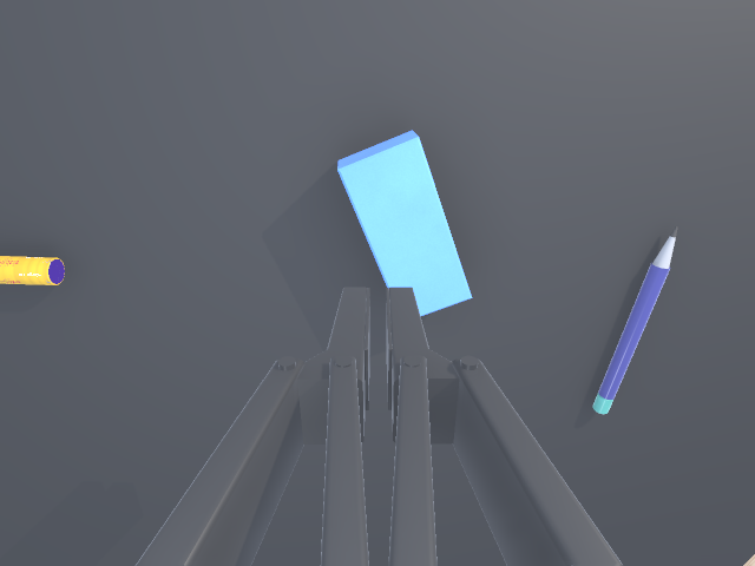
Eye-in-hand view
Prompt: I need to line up with the pen. How far sideways in cm? Reply in plain English.
Response: Should be 15.2 cm to the right.

Prompt: Could you tell me how far to the left or right the battery is from the fingers in cm? Reply in plain English.
Response: Looks like 17.3 cm to the left.

Prompt: From the gripper's perspective, how far above or below its aim is the pen in cm? Reply in plain English.
Response: Offset is 5.3 cm down.

Prompt: Is the block further left than the gripper is? Return a boolean.
Response: false

Prompt: Pixel <69, 191>: lateral and vertical shift needed to align the TCP in cm? Reply in plain English.
Response: Roughly 15.3 cm to the left and 3.0 cm up.

